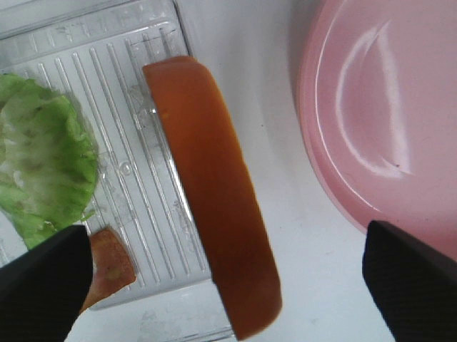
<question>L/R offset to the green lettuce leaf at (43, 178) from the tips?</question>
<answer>Left by 111 mm.</answer>
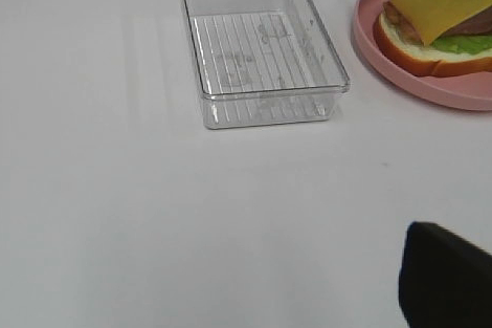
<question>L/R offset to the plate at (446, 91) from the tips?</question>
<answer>Right by 242 mm.</answer>
